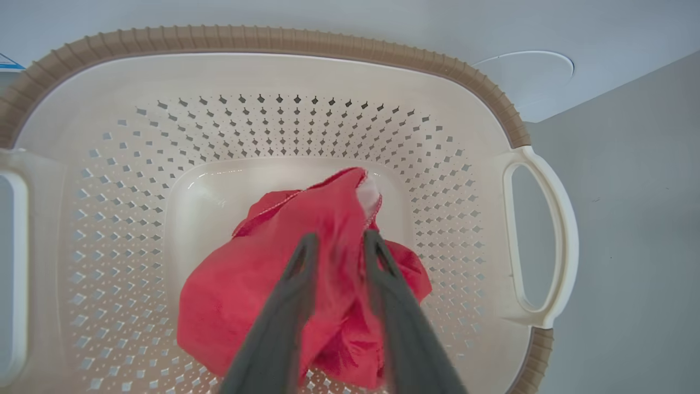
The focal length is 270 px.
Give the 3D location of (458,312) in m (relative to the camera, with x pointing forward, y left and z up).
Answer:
(0.198, -0.083, -0.091)

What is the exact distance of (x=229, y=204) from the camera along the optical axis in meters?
0.265

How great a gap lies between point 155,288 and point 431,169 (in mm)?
265

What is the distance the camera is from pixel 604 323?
336 mm

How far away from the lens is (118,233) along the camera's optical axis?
20.6cm

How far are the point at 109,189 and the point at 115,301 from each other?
0.084m

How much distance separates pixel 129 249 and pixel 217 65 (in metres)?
0.169

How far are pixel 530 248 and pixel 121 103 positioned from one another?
42.4 cm

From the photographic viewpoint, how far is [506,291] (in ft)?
0.557

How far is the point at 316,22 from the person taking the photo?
0.566ft

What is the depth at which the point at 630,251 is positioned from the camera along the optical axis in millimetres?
365

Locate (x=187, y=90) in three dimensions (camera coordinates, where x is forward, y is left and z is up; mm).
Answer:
(175, 105, 66)

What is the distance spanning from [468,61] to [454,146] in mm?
78

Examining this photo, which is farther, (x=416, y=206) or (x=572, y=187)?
(x=572, y=187)

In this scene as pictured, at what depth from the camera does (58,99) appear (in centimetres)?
14.0

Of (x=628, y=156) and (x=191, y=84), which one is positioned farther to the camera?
(x=628, y=156)

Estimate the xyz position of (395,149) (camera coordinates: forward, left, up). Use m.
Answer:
(0.255, -0.045, 0.038)

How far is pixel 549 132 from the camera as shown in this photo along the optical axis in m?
0.364

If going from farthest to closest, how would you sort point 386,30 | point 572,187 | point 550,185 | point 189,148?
point 572,187
point 189,148
point 386,30
point 550,185

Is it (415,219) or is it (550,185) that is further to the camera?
(415,219)

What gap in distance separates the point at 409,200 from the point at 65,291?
26.2 cm

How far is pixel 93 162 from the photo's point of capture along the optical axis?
176 mm

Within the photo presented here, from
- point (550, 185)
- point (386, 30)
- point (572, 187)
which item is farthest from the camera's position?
point (572, 187)
